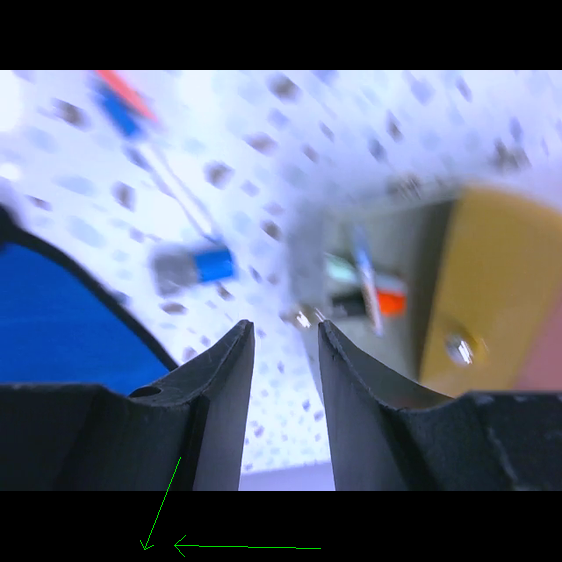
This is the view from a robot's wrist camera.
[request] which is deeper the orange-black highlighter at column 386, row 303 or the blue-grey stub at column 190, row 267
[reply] The orange-black highlighter, I'd say.
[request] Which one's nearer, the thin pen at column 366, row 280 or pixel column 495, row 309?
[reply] Pixel column 495, row 309, it seems.
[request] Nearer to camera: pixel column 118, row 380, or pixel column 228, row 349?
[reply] Pixel column 228, row 349 is nearer the lens.
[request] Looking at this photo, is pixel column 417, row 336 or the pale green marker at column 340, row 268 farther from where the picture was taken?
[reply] That would be pixel column 417, row 336.
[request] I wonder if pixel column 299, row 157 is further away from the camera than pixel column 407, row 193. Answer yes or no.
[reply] no
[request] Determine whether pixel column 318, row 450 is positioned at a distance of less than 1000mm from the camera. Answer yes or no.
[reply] yes
